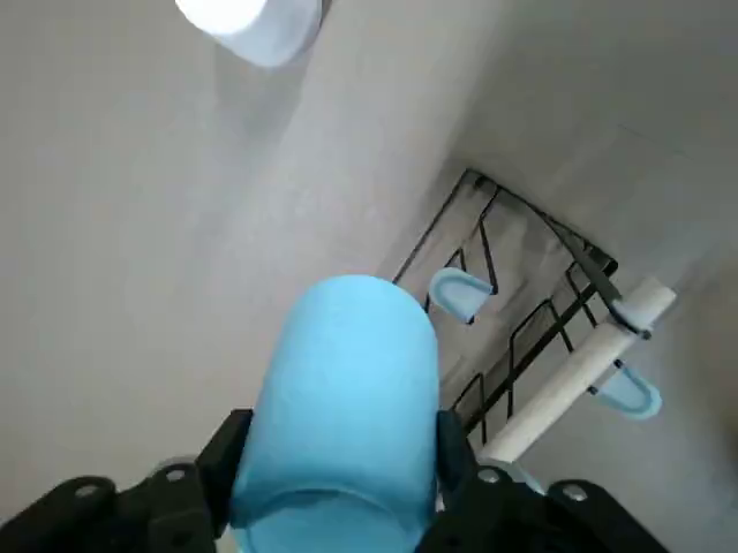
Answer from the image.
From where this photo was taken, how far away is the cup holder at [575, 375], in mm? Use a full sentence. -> The cup holder at [575, 375] is at a depth of 183 millimeters.
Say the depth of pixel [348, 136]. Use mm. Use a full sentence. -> The distance between the lens and pixel [348, 136] is 332 millimeters.
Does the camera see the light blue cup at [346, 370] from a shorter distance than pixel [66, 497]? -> no
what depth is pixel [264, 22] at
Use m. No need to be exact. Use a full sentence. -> The camera sees pixel [264, 22] at a depth of 0.25 meters.
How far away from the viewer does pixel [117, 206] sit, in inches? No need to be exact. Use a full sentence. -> From the viewpoint of this photo, pixel [117, 206] is 15 inches away.
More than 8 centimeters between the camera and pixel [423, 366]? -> yes
